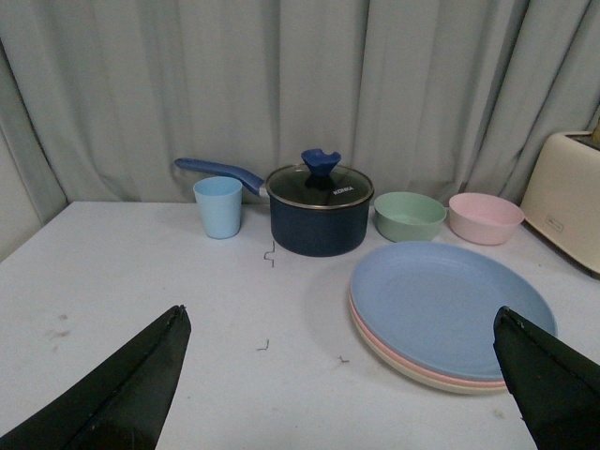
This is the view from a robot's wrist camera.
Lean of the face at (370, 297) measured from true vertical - 57°
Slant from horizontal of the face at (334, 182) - 3°
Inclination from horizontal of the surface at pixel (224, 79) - 84°
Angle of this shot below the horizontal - 30°
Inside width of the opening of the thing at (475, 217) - 109mm
